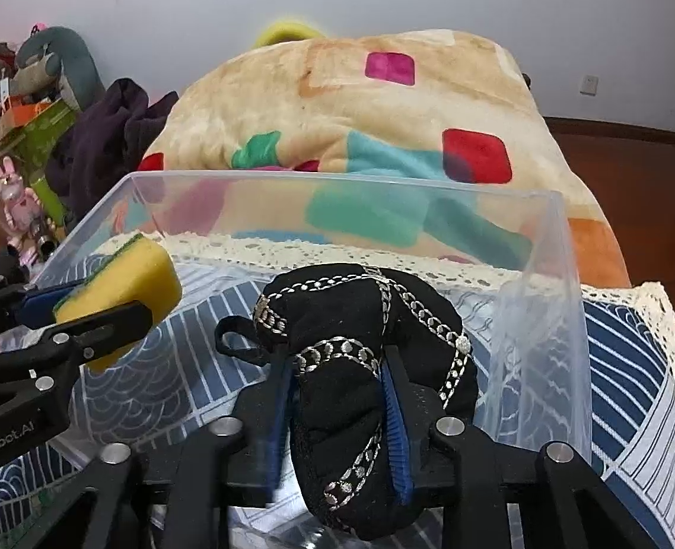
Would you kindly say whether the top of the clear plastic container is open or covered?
Open, with no lid on.
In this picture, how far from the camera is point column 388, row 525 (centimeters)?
9 centimetres
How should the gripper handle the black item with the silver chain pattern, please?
Grip the soft fabric gently but securely.
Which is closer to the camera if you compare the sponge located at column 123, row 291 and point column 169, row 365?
the sponge located at column 123, row 291
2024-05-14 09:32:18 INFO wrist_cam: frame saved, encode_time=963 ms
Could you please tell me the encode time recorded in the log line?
The recorded encode time is 963 ms.
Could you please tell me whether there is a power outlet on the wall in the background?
Yes, there is an outlet on the wall at the right.
